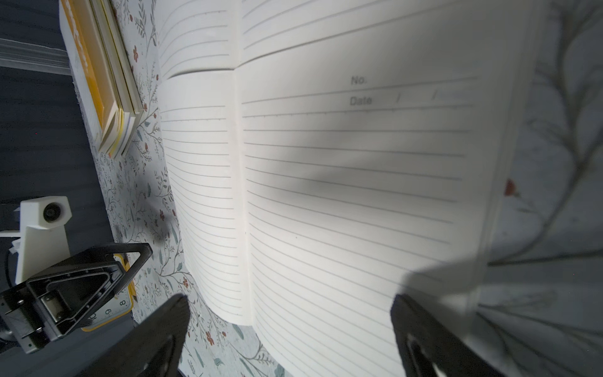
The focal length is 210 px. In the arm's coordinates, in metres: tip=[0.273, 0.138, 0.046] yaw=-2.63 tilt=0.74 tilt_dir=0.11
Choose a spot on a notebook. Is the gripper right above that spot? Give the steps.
Notebook: at (342, 183)
Spot straight below the gripper: (335, 266)
Gap right in the image ≈ 0.002 m
Gap up in the image ≈ 0.047 m
Image right, in the arm's axes = (cos(yaw), sin(yaw)) = (cos(-2.63), sin(-2.63)) = (-0.872, -0.490)
Image up, in the arm's axes = (-sin(yaw), cos(yaw)) = (0.490, -0.872)
Move = gap right × image right + gap up × image up = 0.002 × (-0.872, -0.490) + 0.047 × (0.490, -0.872) = (0.021, -0.042) m
Goal = tip + move = (0.273, 0.138) + (0.021, -0.042) = (0.294, 0.096) m
Length of the move = √(0.021² + (-0.042)²) = 0.047 m
Lined up (within 0.02 m)? 0.047 ≥ 0.02, so no
